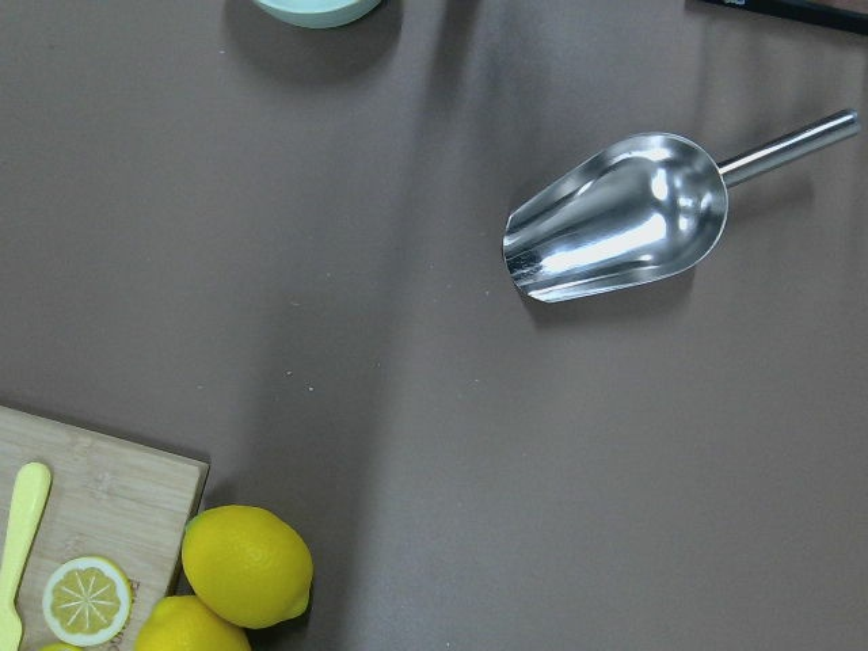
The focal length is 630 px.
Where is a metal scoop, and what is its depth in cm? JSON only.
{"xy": [638, 213], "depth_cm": 42.7}
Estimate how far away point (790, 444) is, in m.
0.436
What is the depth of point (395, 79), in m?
0.466
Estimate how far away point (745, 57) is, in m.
0.462
